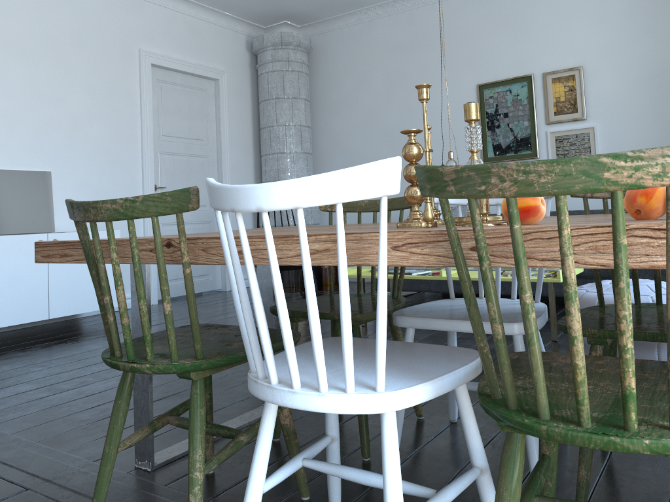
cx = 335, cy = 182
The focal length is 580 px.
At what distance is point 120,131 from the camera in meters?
5.36

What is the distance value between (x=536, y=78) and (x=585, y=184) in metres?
5.15

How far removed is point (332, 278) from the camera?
2265mm

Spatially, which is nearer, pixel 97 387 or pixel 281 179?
pixel 97 387

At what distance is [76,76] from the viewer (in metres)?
5.04

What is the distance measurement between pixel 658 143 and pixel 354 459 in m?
4.35

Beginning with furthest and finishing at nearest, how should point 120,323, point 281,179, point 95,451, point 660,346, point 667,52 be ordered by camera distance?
1. point 281,179
2. point 667,52
3. point 120,323
4. point 660,346
5. point 95,451

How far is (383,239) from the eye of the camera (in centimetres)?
96

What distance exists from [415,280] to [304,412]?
282cm

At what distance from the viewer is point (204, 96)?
6.36m

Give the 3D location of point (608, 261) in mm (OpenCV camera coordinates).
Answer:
(389, 112, 821)

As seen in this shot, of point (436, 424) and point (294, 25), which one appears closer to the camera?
point (436, 424)

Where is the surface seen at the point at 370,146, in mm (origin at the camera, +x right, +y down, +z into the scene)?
(399, -407, 6569)

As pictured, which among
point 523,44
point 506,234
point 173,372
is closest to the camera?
point 506,234

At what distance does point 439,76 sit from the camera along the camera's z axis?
6.11 m

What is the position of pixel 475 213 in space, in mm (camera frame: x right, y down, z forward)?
(208, 46, 855)

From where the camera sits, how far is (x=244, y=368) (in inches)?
116

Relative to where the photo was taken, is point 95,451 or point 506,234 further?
point 95,451

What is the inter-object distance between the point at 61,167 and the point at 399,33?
12.2 feet

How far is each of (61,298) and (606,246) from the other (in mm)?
4199

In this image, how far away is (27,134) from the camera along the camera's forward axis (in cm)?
464

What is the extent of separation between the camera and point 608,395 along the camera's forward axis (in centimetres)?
92

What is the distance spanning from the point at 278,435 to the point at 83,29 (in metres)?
4.38
